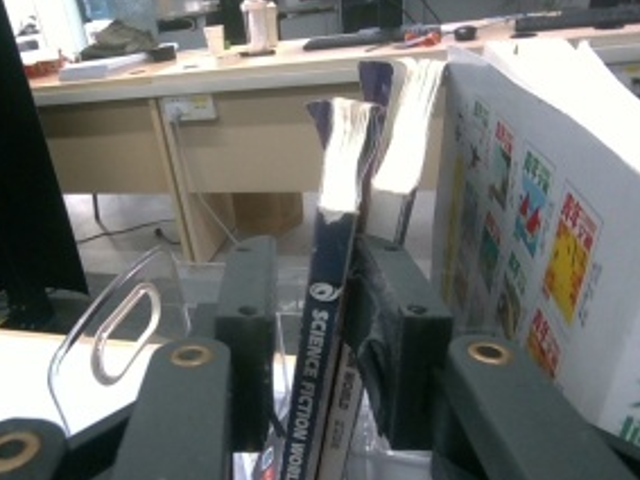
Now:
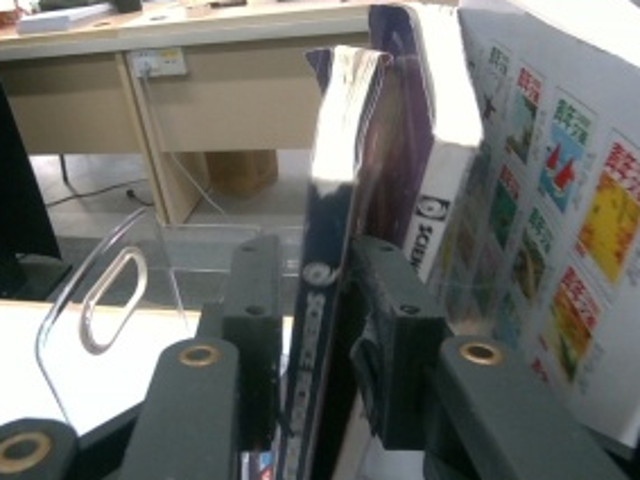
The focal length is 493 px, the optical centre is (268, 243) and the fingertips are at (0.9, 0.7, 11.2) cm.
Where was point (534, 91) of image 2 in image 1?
[508, 143]
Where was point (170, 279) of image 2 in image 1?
[184, 316]
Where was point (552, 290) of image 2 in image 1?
[526, 332]
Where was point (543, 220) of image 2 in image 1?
[519, 264]
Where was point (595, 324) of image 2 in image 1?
[557, 364]
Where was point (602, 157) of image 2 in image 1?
[559, 206]
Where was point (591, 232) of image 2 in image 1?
[553, 275]
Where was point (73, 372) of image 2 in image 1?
[84, 401]
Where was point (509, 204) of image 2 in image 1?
[493, 249]
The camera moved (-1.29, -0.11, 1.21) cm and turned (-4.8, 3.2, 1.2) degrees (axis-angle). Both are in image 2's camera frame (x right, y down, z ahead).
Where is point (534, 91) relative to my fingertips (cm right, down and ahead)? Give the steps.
In image 1: (508, 143)
Lens distortion: small
Without the rotation = (508, 143) rotated by (4.8, -3.2, -1.2) degrees = (477, 98)
Shift in x = 477 − 534 = -57 px
Pixels from centre = 477 − 268 = 209 px
Depth = (focal length × move right − pixels from centre × move ahead) ÷ shift = (493 × (-1.29) − 209 × 1.21) ÷ (-57) = (-635.97 − 252.89) ÷ (-57) = -888.86 ÷ (-57) = 15.6 cm
Right of the camera = (x − centre x) × depth ÷ focal length = (534 − 268) × 15.6 ÷ 493 = 8.4 cm
Down from the camera = (y − centre y) × depth ÷ focal length = (91 − 243) × 15.6 ÷ 493 = -4.8 cm
Offset = (right, down, depth) − fingertips = (8.4, -4.8, 15.6) − (0.9, 0.7, 11.2) = (7.5, -5.5, 4.4) cm
Would the fingertips close on that exact spot? no
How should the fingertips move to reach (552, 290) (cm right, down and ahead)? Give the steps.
In image 1: (526, 332)
Lens distortion: small
Without the rotation = (526, 332) rotated by (4.8, -3.2, -1.2) degrees = (491, 283)
Shift in x = 491 − 552 = -61 px
Pixels from centre = 491 − 268 = 223 px
Depth = (focal length × move right − pixels from centre × move ahead) ÷ shift = (493 × (-1.29) − 223 × 1.21) ÷ (-61) = (-635.97 − 269.83) ÷ (-61) = -905.8 ÷ (-61) = 14.8 cm
Right of the camera = (x − centre x) × depth ÷ focal length = (552 − 268) × 14.8 ÷ 493 = 8.5 cm
Down from the camera = (y − centre y) × depth ÷ focal length = (290 − 243) × 14.8 ÷ 493 = 1.4 cm
Offset = (right, down, depth) − fingertips = (8.5, 1.4, 14.8) − (0.9, 0.7, 11.2) = (7.6, 0.7, 3.6) cm
Would the fingertips close on that exact spot? no
